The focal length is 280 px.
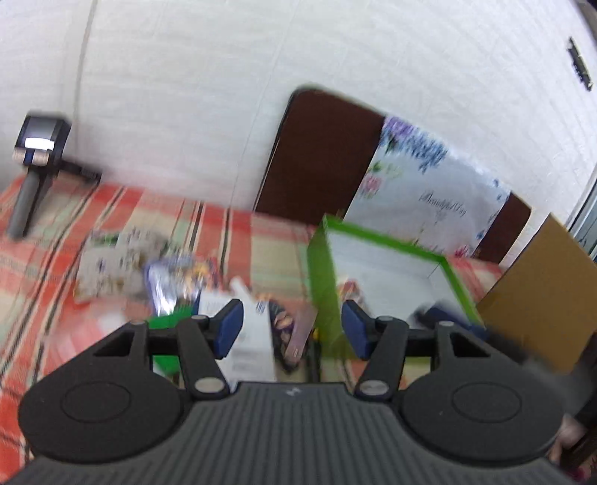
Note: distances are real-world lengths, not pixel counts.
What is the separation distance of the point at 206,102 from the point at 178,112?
0.158 feet

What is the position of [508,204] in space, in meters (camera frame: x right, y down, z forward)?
(0.595, -0.097, 0.585)

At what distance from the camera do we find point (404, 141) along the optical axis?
44.3 cm

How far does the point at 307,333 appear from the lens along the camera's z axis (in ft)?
1.028

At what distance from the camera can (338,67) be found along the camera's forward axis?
37.1 centimetres

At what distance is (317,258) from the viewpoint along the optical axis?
0.388 metres

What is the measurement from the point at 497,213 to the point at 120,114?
0.880 m

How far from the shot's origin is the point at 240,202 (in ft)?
1.637

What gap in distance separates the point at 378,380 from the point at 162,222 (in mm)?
391

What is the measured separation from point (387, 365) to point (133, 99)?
46.8cm

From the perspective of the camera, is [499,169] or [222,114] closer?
[222,114]

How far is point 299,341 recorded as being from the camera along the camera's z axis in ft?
0.988

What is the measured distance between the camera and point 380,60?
1.207 ft

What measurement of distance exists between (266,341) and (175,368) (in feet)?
0.300

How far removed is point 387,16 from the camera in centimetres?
31.7

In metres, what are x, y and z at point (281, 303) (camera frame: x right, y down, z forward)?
(-0.012, 0.080, 0.344)

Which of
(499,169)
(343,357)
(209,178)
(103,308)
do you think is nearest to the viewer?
(103,308)

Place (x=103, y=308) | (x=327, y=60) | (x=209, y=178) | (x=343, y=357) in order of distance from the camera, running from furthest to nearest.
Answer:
(x=209, y=178) > (x=327, y=60) > (x=343, y=357) > (x=103, y=308)

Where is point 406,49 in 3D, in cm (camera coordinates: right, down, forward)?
(19.3, -31.9, 35.5)

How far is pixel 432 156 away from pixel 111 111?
1.901 feet

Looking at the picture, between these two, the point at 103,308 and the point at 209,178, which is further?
the point at 209,178

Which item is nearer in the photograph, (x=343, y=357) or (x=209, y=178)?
(x=343, y=357)

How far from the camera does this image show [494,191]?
1.791 feet
